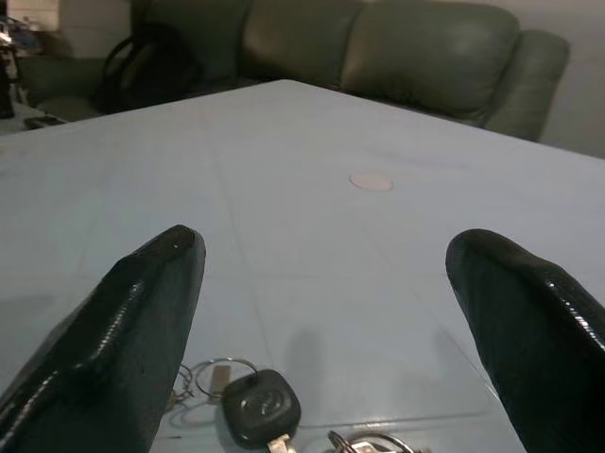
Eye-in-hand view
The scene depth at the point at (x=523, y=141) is 776 mm.
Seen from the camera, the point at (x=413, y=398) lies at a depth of 192 mm.
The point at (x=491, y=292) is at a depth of 81 mm.
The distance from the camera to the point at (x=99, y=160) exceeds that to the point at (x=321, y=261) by 105 mm.
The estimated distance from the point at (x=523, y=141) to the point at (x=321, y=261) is 686 mm.
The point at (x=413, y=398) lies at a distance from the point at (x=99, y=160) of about 366 mm.
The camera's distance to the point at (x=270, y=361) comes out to 203 mm.
